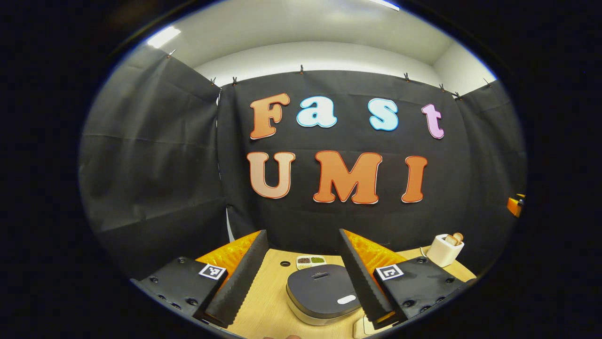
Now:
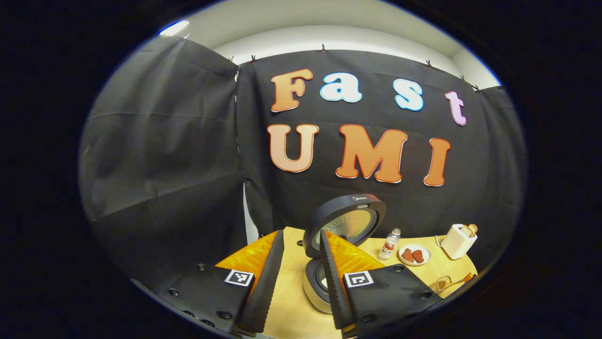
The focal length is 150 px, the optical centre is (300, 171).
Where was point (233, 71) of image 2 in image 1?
[215, 93]
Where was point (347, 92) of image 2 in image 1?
[322, 117]
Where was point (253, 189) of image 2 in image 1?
[235, 214]
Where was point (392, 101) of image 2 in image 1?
[367, 123]
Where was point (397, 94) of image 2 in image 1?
[371, 115]
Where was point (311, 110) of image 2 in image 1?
[287, 137]
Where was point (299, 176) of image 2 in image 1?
[278, 202]
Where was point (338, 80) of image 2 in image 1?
[314, 104]
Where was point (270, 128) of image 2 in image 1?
[249, 155]
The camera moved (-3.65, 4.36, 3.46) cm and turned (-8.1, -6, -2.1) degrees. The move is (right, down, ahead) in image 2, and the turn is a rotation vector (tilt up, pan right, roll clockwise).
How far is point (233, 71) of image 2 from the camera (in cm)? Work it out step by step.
Match in image 1: (215, 93)
Lens distortion: too large to triangulate
Estimated depth ≈ 82.9 cm
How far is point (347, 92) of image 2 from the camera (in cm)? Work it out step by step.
Match in image 1: (322, 117)
Lens distortion: too large to triangulate
Estimated depth ≈ 69.1 cm
